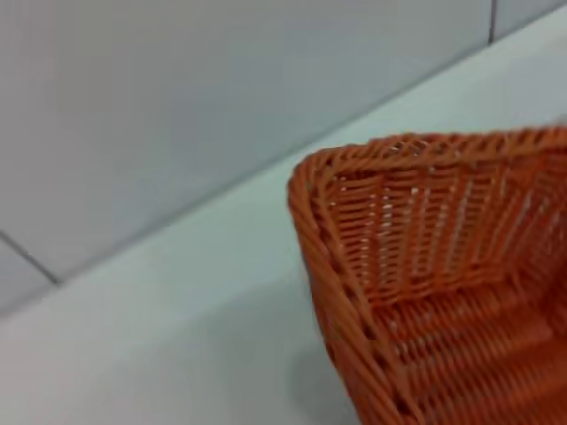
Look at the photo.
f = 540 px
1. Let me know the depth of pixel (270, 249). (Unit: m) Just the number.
0.502
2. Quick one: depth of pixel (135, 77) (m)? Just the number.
0.410
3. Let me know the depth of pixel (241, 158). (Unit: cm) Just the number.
53.6
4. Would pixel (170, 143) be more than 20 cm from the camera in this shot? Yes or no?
Yes
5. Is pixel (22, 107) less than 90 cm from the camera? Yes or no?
Yes
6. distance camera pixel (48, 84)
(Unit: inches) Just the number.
15.0
